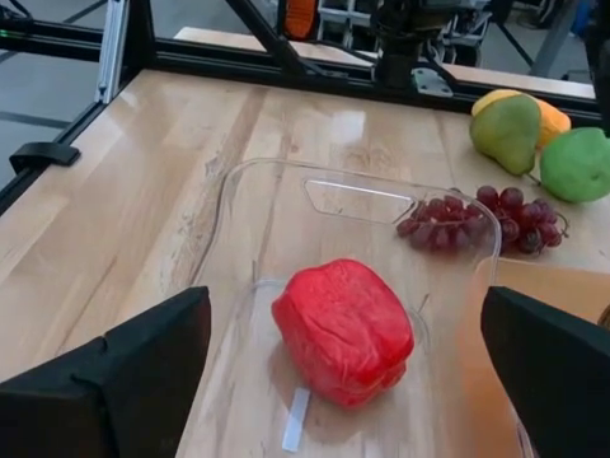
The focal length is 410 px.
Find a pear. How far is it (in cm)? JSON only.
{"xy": [503, 127], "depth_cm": 45.5}
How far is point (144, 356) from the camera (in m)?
0.071
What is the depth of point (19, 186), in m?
0.374
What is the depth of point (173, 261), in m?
0.329
